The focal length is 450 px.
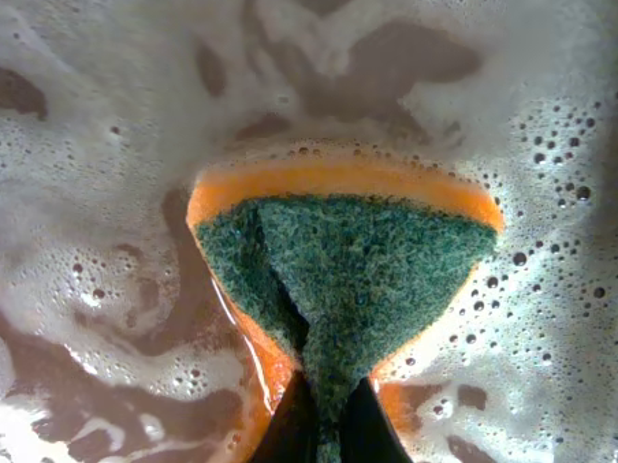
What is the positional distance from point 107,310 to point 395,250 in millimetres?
62

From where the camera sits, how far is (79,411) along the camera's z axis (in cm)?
10.1

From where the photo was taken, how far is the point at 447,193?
86 mm

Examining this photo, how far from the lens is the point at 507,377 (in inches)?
3.69

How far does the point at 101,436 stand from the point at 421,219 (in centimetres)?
8.6

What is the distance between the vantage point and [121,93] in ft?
0.291

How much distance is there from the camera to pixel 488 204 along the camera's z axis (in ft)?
0.286

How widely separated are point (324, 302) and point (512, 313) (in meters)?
0.040

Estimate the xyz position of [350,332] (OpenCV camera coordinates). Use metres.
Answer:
(0.008, 0.019, 0.084)

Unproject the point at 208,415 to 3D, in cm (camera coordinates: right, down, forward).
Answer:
(-2.2, 4.1, 10.0)

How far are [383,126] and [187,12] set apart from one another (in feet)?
0.141

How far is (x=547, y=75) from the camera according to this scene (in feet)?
0.271

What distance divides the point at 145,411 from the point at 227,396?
0.019 m

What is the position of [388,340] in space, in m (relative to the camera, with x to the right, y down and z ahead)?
(0.016, 0.021, 0.085)

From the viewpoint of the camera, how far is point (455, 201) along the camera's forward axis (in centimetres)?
8.5

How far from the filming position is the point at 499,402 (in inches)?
3.74

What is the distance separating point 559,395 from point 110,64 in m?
0.116

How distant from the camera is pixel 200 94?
0.088 metres
